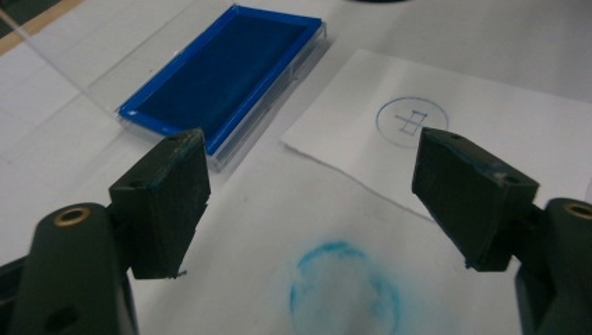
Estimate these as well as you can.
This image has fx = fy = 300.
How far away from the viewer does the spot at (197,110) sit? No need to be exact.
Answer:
19 centimetres.
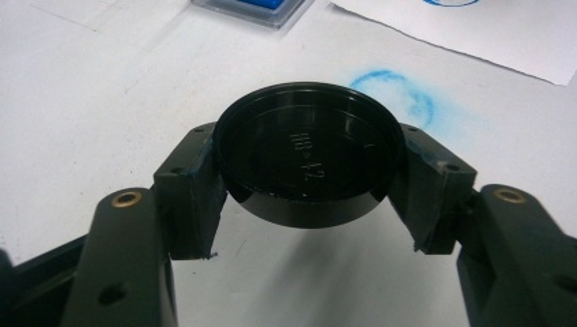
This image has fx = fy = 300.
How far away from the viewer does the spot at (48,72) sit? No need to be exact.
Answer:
22 centimetres.
